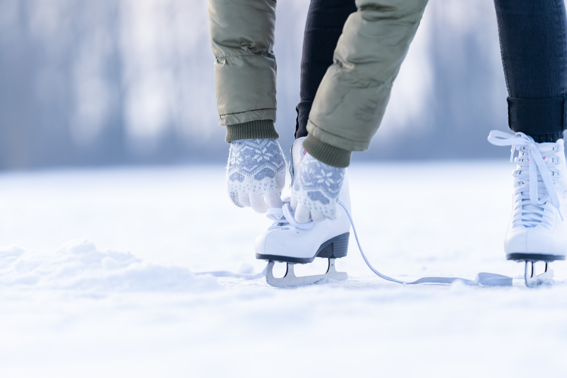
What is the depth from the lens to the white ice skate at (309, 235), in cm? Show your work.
Opposite edges: (303, 136), (292, 286)
True size parallel to the image plane ≈ 27.0 cm
Size in the image = √((303 - 292)² + (286 - 136)²) = 150 px
Focal length ≈ 3100 px
Distance = focal length · true size / size in the image = 3100 · 27.0 / 150 = 558.0 cm
